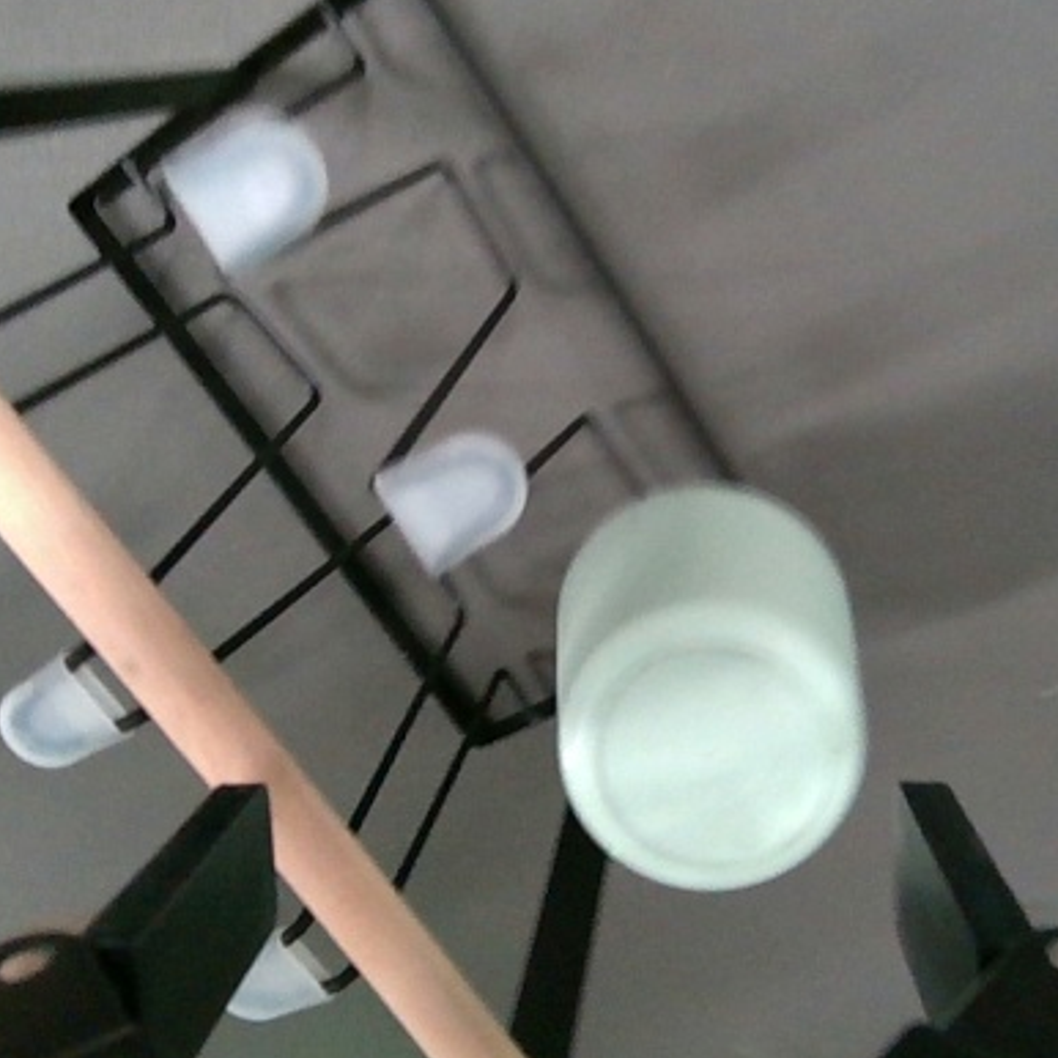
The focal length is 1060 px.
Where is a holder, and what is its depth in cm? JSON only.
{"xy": [437, 146], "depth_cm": 31.9}
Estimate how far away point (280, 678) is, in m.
0.389
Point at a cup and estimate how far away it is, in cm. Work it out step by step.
Pixel: (708, 675)
Endpoints: (557, 687), (862, 687)
Span in pixels = 862 − 557 = 305 px
Real span ≈ 5.7 cm
Distance = focal length × real span / span in pixels = 1060 × 5.7 / 305 = 19.8 cm
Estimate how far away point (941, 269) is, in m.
0.320
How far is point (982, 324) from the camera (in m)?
0.324
